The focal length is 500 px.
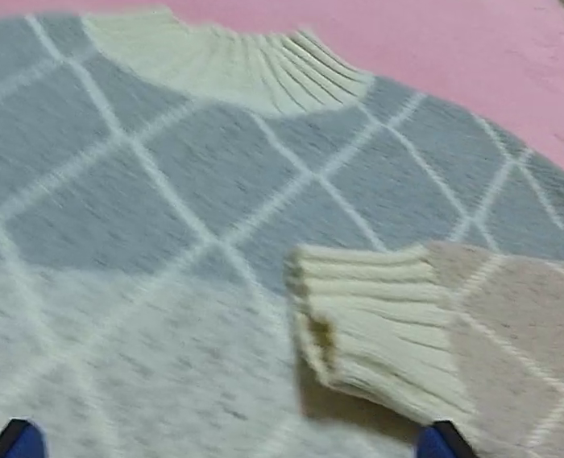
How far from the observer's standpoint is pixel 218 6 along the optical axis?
1.037 feet

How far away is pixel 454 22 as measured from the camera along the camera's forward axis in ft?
1.411

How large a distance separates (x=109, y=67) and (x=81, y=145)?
0.059 meters

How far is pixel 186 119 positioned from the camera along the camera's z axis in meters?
0.227

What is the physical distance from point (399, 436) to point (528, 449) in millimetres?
67

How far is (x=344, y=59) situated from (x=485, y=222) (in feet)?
0.456

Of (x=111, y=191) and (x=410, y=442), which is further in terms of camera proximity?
(x=111, y=191)

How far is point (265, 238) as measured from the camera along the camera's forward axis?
0.199 metres

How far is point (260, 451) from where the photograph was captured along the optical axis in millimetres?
146

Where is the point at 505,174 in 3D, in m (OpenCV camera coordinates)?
(0.135, -0.036, 0.279)

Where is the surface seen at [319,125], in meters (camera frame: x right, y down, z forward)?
(0.020, -0.054, 0.256)

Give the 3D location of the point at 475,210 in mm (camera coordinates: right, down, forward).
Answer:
(104, -12, 252)

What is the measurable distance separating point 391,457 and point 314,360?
4.6cm

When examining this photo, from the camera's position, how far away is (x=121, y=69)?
236 millimetres

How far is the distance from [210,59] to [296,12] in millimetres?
110

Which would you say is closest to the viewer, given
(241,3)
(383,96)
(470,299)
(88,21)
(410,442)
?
(410,442)

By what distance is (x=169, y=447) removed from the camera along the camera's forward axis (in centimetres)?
13.8

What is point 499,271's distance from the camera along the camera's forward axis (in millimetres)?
229

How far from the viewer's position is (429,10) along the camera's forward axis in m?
0.428

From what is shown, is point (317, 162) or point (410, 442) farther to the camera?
point (317, 162)

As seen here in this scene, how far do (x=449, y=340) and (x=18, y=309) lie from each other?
0.167 metres

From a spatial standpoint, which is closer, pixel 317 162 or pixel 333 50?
pixel 317 162

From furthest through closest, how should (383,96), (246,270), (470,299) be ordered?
(383,96), (470,299), (246,270)
